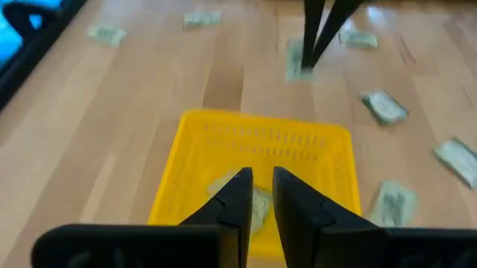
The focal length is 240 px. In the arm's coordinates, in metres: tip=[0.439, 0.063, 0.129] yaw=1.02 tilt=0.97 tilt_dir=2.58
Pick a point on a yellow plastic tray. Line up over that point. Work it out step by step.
Yellow plastic tray: pixel (226, 141)
Where the gripper would land: (250, 243)
Error right in the image ≈ -0.024 m
Error up in the image ≈ 0.093 m
Image right, in the arm's axes = (cos(yaw), sin(yaw)) = (cos(1.02), sin(1.02)) = (0.523, 0.852)
Image up, in the arm's axes = (-sin(yaw), cos(yaw)) = (-0.852, 0.523)
Move = error right · image right + error up · image up = -0.024 · (0.523, 0.852) + 0.093 · (-0.852, 0.523) = (-0.092, 0.028) m
New position = tip + move = (0.439, 0.063) + (-0.092, 0.028) = (0.347, 0.091) m
Distance to move = √((-0.092)² + 0.028²) = 0.096 m
Lined up before moving (within 0.02 m)? 0.096 ≥ 0.02, so no
